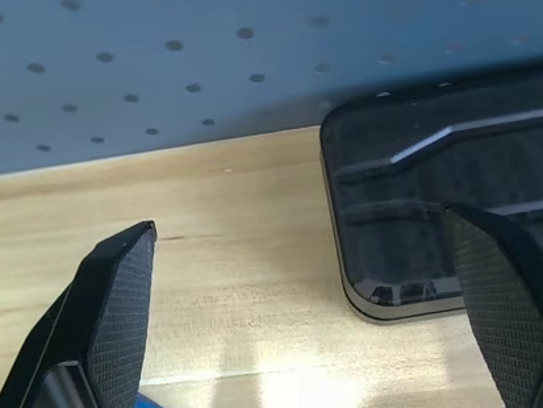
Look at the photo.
What depth would a depth sensor at the camera report for the spot at (170, 257), in metres? A rough figure will do. Number only.
0.22

So is the spot at (126, 209) further from the camera than 0.3 m, would you say?
Nope

Give the depth of the spot at (134, 242) relative to the camera. Use metres. A rough figure will do. Number only.
0.11

Check whether the distance from the camera to the spot at (350, 317) is below 0.3 m.
Yep

What's the distance to the spot at (526, 387) from the camera position, in metres? A rough figure will do. Number only.
0.09

Under 0.27 m from the camera, the spot at (471, 103)?
Yep

For this image, is the spot at (214, 307) less than 0.1 m away from the camera?
Nope

How far is the spot at (471, 103) located from the spot at (526, 387), in metres? A rough figure will do. Number only.
0.13

